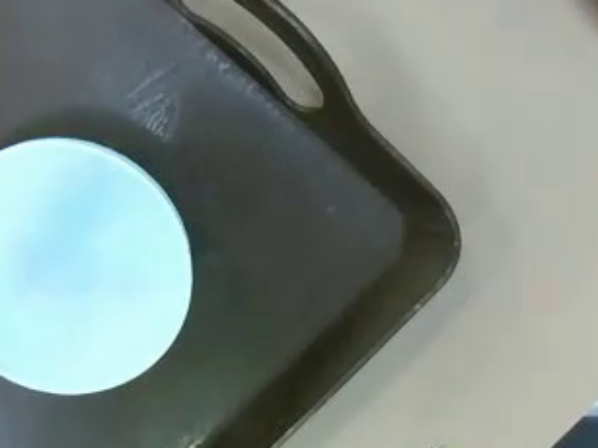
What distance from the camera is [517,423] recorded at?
401 mm

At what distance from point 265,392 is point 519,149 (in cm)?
18.5

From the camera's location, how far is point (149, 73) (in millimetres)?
317

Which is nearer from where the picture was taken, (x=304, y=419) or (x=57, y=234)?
(x=57, y=234)

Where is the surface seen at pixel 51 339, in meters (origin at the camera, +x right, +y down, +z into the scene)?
(-0.108, 0.050, 0.293)

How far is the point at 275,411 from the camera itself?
1.193 ft

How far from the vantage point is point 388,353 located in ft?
1.237

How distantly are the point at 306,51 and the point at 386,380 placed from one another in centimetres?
18.8

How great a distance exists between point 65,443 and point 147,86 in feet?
0.665

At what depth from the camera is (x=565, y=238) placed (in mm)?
367

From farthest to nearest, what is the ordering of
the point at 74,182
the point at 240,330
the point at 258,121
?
1. the point at 240,330
2. the point at 258,121
3. the point at 74,182

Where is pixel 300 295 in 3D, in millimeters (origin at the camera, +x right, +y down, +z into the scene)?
(1, 36, 358)

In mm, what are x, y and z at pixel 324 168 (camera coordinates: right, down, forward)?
(12, -27, 339)

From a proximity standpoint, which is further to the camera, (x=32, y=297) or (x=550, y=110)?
(x=550, y=110)

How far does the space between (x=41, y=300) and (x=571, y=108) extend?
27.4 centimetres

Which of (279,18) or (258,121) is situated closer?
(279,18)

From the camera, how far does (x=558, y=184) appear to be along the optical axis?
0.357 metres

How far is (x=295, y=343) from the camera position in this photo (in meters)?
0.366

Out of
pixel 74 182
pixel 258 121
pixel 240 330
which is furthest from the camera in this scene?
pixel 240 330

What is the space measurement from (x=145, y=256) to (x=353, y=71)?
131 millimetres

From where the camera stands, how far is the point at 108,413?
367mm

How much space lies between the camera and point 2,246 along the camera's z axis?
0.917 ft

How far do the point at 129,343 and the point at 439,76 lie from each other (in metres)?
0.191
